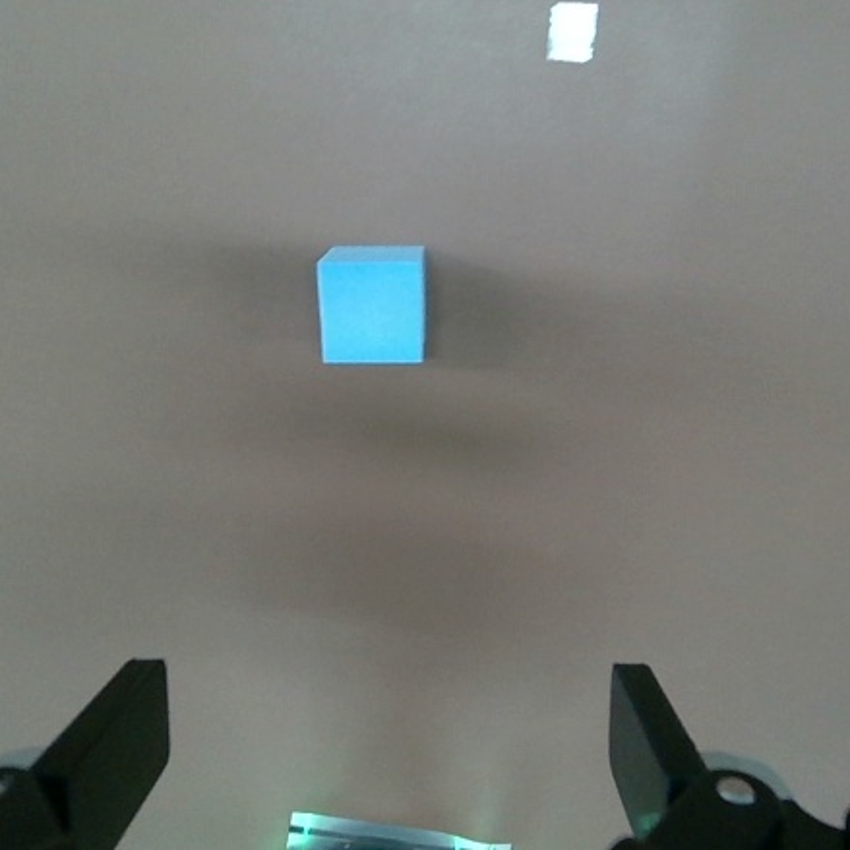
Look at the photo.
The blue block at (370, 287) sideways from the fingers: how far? 3.0 cm left
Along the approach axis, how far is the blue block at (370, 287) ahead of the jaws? 28.0 cm
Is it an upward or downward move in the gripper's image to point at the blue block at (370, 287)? up
